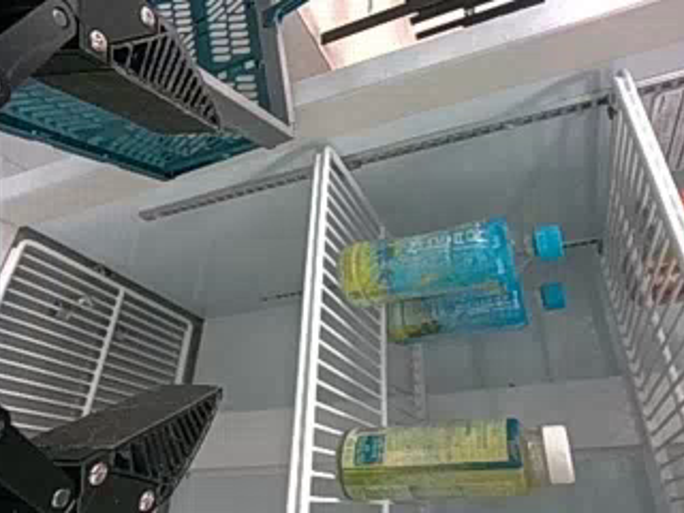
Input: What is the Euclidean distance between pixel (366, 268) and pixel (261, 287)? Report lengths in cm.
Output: 40.3 cm.
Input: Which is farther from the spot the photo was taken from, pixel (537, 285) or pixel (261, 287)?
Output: Pixel (261, 287).
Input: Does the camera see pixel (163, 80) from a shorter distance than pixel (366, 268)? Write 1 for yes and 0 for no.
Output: 1
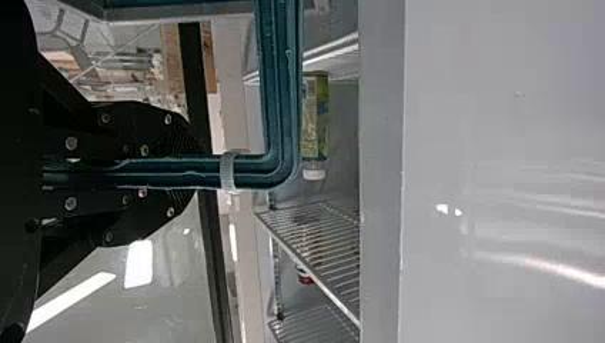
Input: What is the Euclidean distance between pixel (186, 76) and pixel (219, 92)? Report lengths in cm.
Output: 7.2 cm.
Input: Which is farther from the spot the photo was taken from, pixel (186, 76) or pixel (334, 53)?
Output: Pixel (186, 76).
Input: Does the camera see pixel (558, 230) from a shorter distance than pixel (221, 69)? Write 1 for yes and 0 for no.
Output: 1
